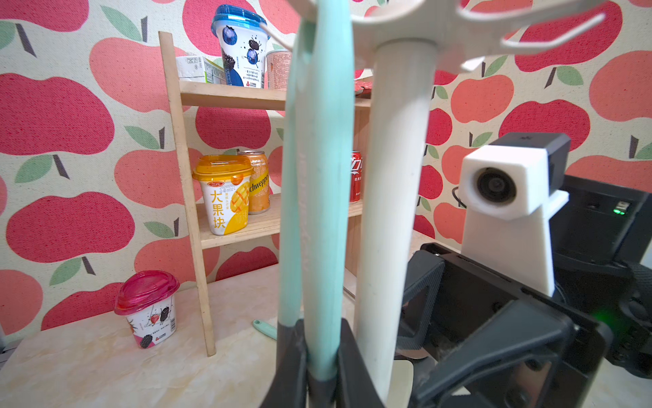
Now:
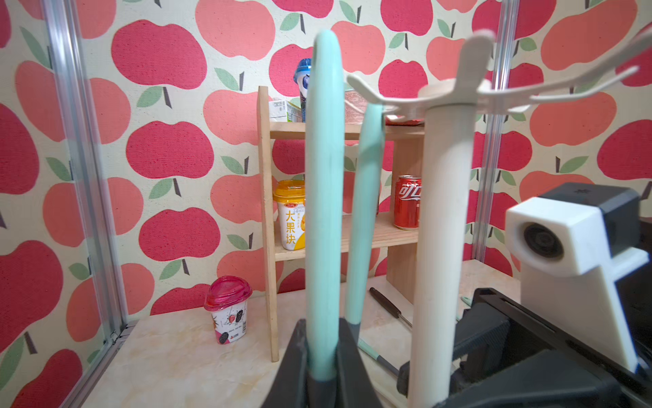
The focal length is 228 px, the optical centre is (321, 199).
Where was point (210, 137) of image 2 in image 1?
[105, 101]
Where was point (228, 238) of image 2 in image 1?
[146, 227]
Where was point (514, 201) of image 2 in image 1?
[438, 172]
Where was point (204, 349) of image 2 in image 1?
[120, 358]
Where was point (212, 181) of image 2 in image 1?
[115, 158]
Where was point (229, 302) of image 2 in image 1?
[149, 301]
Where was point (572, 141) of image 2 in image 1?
[481, 118]
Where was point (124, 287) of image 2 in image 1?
out of view
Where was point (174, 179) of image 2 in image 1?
[55, 155]
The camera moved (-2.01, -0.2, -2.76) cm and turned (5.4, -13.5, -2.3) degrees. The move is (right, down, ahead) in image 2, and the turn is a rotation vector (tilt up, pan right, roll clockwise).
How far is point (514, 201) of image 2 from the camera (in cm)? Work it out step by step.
Match in image 1: (438, 172)
Lens distortion: small
Without the rotation = (438, 172) rotated by (-5.4, 13.5, 2.3) degrees = (517, 198)
Parallax in x = 517 - 514 = 3 px, too small to triangulate
Estimated depth ≈ 79.2 cm
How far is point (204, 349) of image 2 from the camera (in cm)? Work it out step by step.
Match in image 1: (120, 358)
Lens distortion: small, but non-square pixels can throw off triangulation
Estimated depth ≈ 48.2 cm
